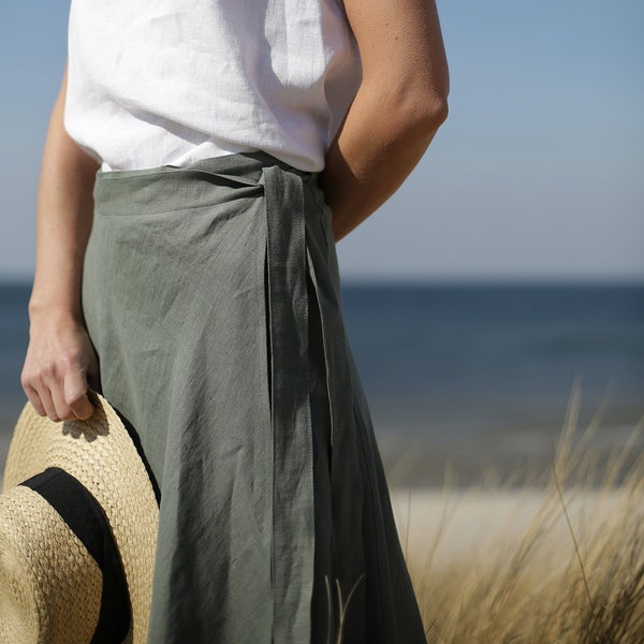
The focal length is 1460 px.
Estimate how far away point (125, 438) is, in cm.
194.3
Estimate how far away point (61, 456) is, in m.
2.05
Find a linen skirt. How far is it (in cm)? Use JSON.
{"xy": [246, 407], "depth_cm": 181.0}
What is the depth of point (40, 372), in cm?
202.5
